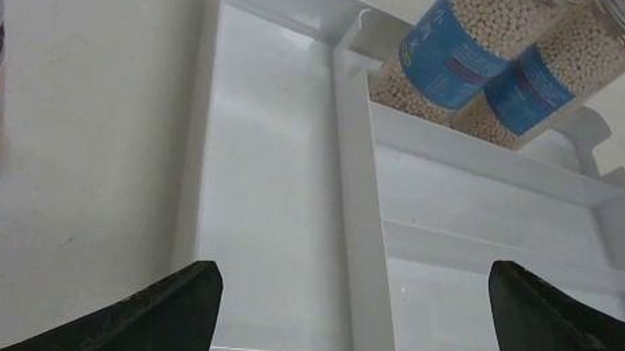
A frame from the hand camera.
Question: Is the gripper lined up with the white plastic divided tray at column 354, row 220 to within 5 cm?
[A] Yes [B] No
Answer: B

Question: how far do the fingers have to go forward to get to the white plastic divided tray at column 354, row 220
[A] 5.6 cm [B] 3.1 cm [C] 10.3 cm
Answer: C

